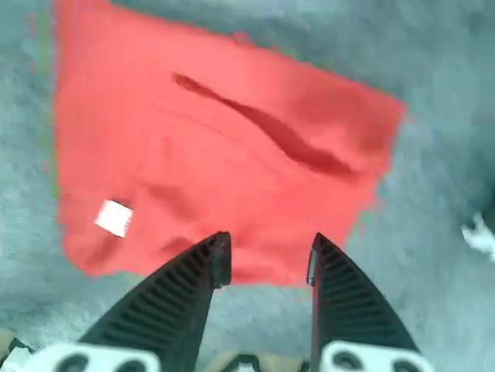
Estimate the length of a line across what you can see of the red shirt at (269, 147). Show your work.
True span ≈ 19.0 cm
Opposite edges: (55, 134), (391, 155)
Span in pixels = √((391 − 55)² + (155 − 134)²) = 337 px
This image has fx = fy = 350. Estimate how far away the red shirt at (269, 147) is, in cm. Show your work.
Distance = focal length × true span ÷ span in pixels = 350 × 19.0 ÷ 337 = 19.7 cm
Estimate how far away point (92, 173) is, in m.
0.206
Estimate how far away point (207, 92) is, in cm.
19.1
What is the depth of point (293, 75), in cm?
18.4
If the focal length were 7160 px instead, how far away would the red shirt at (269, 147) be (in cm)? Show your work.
Distance = focal length × true span ÷ span in pixels = 7160 × 19.0 ÷ 337 = 403.7 cm
